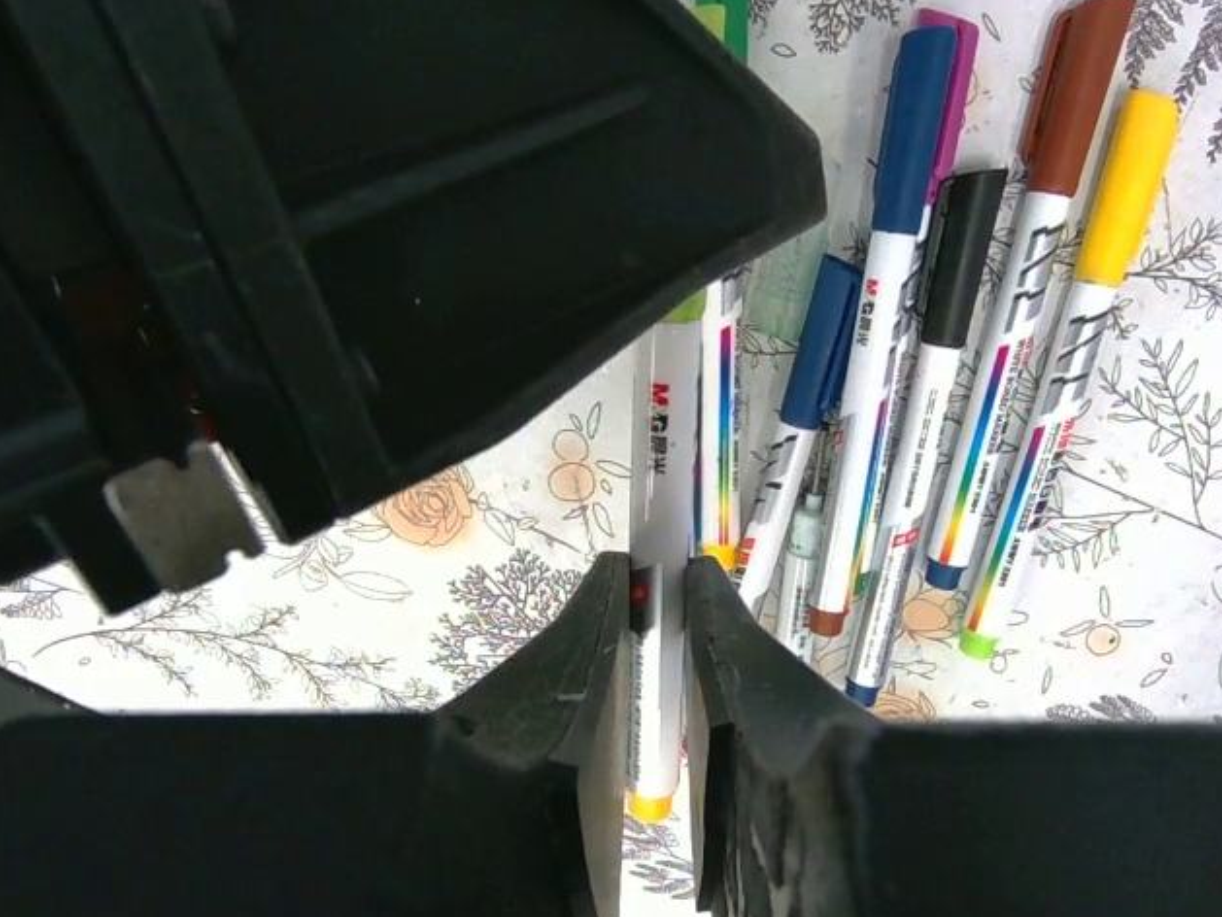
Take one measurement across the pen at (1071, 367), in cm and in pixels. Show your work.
Actual size ~ 13.9 cm
Edge pixels: (980, 657), (1157, 96)
Size in the image = sqrt((1157 - 980)**2 + (657 - 96)**2) = 588 px
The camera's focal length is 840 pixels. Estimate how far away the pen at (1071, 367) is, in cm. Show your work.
Distance = focal length * actual size / size in the image = 840 * 13.9 / 588 = 19.9 cm
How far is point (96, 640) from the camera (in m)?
0.252
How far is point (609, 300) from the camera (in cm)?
9.9
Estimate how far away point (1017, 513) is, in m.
0.211
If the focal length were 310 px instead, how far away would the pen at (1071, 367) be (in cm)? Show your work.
Distance = focal length * actual size / size in the image = 310 * 13.9 / 588 = 7.3 cm
